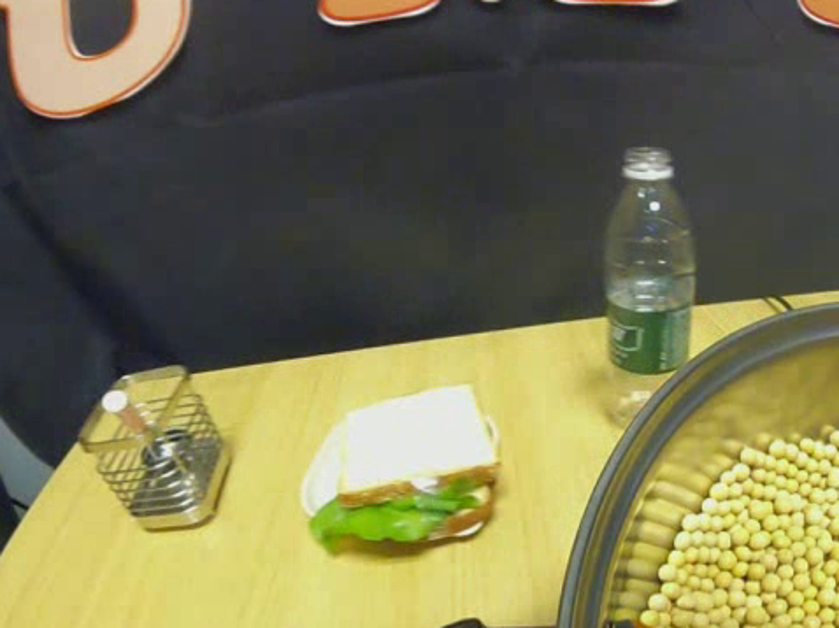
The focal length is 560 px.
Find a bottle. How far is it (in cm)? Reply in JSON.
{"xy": [648, 228], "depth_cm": 32.0}
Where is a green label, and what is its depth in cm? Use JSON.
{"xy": [648, 334], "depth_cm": 34.7}
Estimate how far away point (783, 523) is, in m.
0.17
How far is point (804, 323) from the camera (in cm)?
17.3
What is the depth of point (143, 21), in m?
0.37
